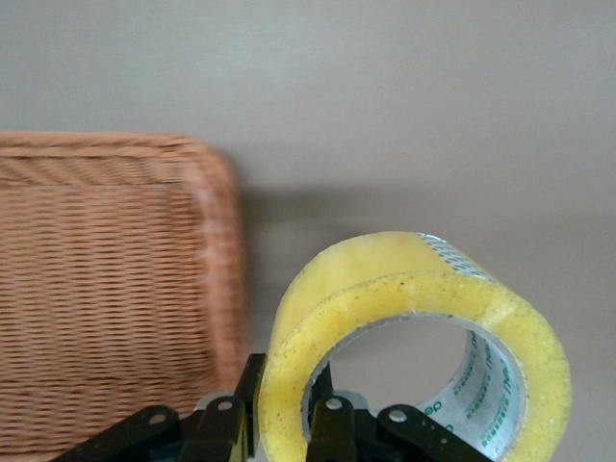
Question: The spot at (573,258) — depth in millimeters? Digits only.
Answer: 328

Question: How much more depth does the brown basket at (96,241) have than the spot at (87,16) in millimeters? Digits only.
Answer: 40

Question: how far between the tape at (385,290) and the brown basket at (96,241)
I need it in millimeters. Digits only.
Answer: 256

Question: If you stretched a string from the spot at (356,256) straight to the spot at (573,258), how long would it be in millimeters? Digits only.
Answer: 285

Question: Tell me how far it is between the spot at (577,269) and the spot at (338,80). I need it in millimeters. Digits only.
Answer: 270

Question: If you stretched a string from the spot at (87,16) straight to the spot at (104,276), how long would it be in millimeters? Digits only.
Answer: 188

